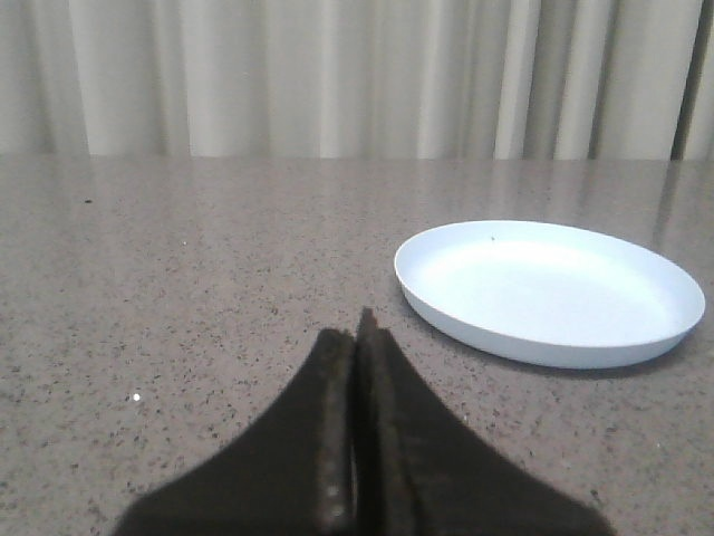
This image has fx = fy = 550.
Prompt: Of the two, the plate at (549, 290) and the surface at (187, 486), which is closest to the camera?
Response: the surface at (187, 486)

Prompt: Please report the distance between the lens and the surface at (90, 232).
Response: 46.3 cm

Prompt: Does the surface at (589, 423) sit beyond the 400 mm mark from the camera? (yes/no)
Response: no

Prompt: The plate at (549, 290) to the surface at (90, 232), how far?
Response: 36.8 cm

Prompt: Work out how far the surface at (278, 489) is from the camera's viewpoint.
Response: 6.2 cm

